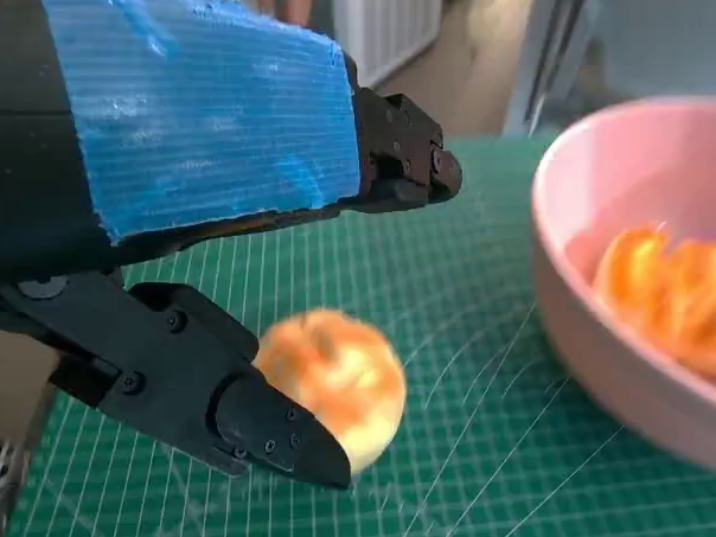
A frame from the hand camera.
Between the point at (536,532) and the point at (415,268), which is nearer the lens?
the point at (536,532)
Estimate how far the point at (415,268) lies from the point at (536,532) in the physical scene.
approximately 15.9 cm
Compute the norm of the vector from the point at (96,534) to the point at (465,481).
approximately 16.5 cm
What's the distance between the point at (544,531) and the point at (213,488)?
approximately 14.8 cm
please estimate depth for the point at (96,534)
approximately 20.0 cm
